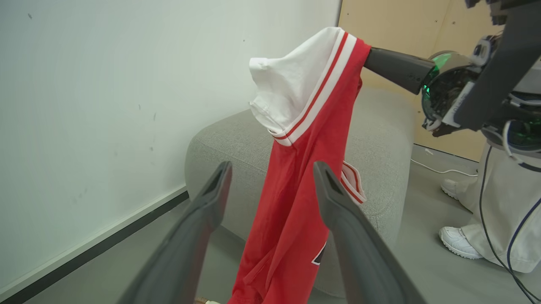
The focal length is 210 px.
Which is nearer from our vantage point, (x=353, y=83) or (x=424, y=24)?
(x=353, y=83)

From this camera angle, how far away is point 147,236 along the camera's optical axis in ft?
2.008

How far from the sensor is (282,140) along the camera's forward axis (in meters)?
0.214

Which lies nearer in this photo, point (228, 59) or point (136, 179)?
point (136, 179)

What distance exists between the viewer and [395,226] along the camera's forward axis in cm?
39.6

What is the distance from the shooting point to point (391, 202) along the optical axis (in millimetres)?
398

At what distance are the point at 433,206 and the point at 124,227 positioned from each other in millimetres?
1156

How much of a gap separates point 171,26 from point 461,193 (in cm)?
123.6

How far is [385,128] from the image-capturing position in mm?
633

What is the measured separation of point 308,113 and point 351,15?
1504 millimetres

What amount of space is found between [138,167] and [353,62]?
0.609 meters

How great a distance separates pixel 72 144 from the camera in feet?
1.392

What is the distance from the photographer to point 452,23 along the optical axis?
1.054 meters

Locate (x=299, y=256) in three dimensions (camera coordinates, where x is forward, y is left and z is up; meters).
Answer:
(0.235, -0.032, -0.111)

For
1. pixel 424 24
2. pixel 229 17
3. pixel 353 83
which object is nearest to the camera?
pixel 353 83

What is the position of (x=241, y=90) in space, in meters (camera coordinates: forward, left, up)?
(0.818, 0.123, 0.285)

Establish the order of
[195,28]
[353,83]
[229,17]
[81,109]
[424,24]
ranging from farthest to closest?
[424,24], [229,17], [195,28], [81,109], [353,83]

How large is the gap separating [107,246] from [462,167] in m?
1.722

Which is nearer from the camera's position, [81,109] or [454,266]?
[81,109]

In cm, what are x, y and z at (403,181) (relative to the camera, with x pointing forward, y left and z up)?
(47.7, -31.0, -5.0)

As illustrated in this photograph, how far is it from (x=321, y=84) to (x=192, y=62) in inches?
21.65

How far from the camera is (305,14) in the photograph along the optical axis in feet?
3.310

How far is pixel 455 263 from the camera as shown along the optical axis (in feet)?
2.033
